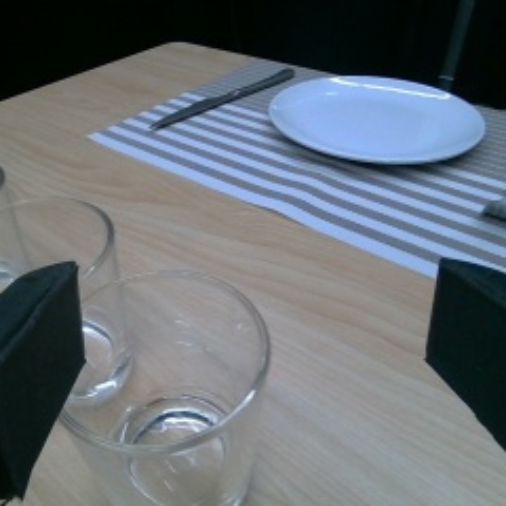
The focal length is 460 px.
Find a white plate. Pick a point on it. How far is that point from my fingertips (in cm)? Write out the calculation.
Where the fingertips would meet: pixel (252, 279), depth ~ 11.2 cm
White plate: pixel (380, 121), depth ~ 46.2 cm
Ahead = object depth - fingertip depth = 46.2 - 11.2 = 35.0 cm
Right of the fingertips ~ 15.7 cm
Down from the fingertips ~ -13.9 cm
Total distance = sqrt(ahead**2 + right**2 + down**2) = sqrt(35.0**2 + 15.7**2 + (-13.9)**2) = 40.8 cm
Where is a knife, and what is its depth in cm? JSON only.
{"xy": [205, 104], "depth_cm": 51.1}
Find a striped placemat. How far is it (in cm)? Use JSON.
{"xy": [401, 209], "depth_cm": 35.1}
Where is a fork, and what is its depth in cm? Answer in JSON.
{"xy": [500, 209], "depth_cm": 33.5}
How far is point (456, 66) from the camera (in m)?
2.031
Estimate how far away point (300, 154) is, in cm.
42.1
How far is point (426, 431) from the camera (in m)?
0.214
